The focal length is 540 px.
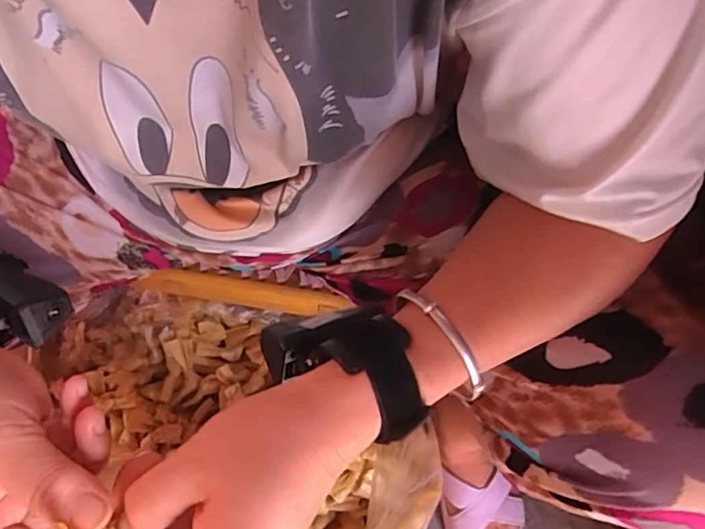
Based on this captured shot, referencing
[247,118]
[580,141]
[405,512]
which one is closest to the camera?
[580,141]

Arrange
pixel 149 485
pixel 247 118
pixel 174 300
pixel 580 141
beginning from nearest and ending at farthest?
pixel 149 485 < pixel 580 141 < pixel 247 118 < pixel 174 300

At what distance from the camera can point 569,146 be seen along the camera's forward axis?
251 millimetres

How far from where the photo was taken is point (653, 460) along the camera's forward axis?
0.868 feet

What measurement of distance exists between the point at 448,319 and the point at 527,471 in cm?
14.7

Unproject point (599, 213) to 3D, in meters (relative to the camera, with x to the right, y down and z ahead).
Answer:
(0.116, -0.024, 0.259)

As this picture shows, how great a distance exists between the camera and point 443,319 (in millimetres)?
255

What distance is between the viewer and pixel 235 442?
0.22m

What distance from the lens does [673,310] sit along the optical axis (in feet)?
0.98

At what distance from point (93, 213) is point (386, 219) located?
9.09 inches

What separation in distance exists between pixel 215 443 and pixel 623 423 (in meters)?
0.20

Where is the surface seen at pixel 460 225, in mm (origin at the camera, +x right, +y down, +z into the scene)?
(72, -26, 366)

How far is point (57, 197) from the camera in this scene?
1.326 feet

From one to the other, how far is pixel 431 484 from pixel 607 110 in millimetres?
400

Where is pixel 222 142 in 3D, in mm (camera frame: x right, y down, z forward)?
(-79, -74, 325)

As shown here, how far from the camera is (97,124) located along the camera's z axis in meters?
0.32

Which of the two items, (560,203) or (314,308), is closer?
(560,203)

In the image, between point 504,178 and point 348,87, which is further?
point 504,178

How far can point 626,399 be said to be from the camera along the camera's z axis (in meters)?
0.27

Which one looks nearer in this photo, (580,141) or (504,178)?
(580,141)

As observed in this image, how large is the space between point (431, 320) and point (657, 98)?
0.13 meters

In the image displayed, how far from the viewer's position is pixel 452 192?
0.39 meters

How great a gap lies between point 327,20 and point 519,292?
6.00 inches
